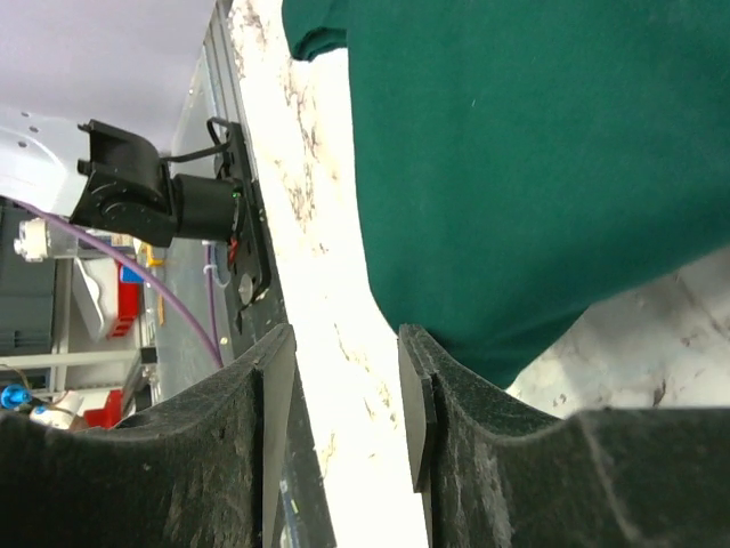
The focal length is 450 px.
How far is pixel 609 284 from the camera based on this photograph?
11.9 centimetres

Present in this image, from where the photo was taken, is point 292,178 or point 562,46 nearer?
point 562,46

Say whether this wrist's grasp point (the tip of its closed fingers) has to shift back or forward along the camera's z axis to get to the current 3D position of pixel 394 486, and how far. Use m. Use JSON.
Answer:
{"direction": "forward", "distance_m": 0.108}

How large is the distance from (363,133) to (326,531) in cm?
27.8

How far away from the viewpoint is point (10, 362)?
1.617 meters

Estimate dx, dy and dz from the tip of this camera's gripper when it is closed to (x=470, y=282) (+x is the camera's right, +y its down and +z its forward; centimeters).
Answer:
(3.9, -1.6, -1.0)

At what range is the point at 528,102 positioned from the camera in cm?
12.3

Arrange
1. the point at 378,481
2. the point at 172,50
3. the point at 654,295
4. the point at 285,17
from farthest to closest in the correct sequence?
the point at 172,50, the point at 378,481, the point at 285,17, the point at 654,295

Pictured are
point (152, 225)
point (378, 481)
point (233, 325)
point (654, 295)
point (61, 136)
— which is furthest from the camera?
point (233, 325)

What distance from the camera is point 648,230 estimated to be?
0.343 feet

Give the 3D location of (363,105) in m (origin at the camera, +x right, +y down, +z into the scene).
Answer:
(-0.001, -0.064, 0.169)

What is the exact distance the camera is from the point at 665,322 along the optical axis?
14.6 centimetres

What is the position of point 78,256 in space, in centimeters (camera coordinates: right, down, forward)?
(-52.5, -3.6, 80.7)

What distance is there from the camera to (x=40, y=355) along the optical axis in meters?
1.668

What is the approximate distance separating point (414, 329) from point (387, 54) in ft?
0.325

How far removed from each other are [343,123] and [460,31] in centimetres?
18.0

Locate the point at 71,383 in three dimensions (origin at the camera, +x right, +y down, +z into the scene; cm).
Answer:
(-130.1, 47.0, 195.3)

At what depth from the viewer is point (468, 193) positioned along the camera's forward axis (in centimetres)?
13.7

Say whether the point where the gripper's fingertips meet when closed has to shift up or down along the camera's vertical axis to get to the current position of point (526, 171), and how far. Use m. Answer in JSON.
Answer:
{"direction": "up", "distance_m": 0.047}

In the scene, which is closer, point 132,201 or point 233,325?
point 132,201

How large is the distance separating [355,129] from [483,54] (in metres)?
0.058

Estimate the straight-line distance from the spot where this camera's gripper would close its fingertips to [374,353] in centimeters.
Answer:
13.0

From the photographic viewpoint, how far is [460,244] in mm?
141

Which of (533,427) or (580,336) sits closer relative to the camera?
(533,427)

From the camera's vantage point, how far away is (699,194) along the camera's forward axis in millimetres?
96

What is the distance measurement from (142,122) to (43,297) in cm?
142.2

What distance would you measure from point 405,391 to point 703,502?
0.294 feet
